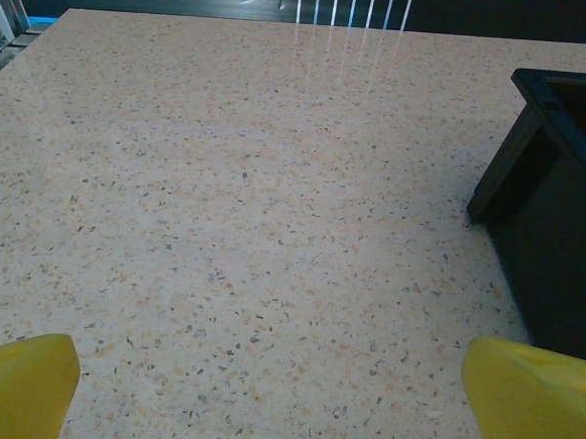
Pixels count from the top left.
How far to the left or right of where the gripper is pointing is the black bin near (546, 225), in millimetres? 125mm to the right
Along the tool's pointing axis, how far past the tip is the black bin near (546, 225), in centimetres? ~8.9cm
